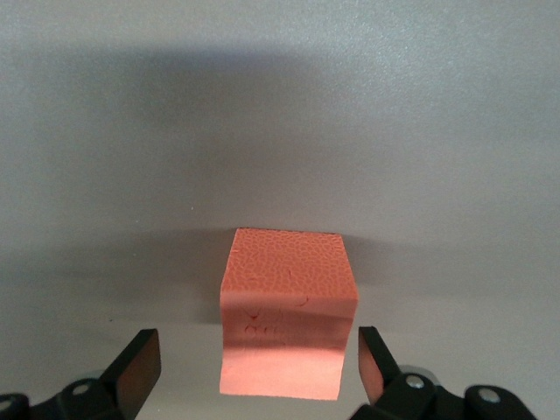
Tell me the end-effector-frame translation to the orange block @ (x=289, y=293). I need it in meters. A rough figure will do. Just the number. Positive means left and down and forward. [-0.01, -0.03, -0.02]
